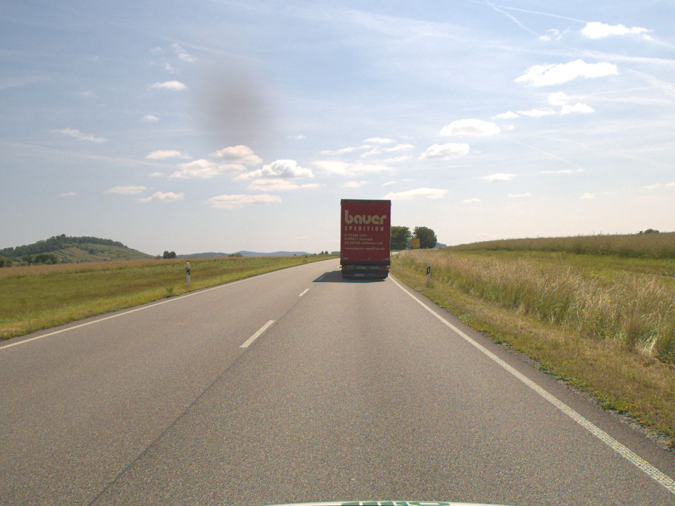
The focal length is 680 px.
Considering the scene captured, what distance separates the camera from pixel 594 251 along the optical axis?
38123 millimetres

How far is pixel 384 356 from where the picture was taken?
9.99 metres

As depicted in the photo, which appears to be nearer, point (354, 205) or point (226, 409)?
point (226, 409)

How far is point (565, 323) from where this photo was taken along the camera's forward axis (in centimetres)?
1411

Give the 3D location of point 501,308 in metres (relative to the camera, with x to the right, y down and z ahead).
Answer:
(4.46, 1.43, 18.43)

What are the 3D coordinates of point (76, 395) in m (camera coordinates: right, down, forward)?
(-2.73, 1.42, 7.22)

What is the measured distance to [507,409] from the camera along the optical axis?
6799 mm

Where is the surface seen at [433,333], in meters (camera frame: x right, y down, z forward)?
(1.80, 1.44, 12.70)

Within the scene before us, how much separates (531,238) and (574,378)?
50954mm

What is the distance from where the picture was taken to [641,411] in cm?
654

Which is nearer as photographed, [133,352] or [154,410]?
[154,410]

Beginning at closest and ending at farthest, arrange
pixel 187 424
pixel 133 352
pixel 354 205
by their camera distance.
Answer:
1. pixel 187 424
2. pixel 133 352
3. pixel 354 205

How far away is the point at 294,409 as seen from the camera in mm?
6560

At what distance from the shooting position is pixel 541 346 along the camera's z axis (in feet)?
36.1

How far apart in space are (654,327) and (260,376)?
258 inches

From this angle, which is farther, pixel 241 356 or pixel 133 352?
pixel 133 352

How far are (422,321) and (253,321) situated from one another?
12.1 feet

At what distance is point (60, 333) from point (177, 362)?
464 centimetres

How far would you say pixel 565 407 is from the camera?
22.2ft

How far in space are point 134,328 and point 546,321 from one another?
344 inches

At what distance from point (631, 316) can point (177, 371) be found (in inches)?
283

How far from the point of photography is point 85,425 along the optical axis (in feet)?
19.5

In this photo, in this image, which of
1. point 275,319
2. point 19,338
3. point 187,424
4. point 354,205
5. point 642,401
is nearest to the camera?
point 187,424
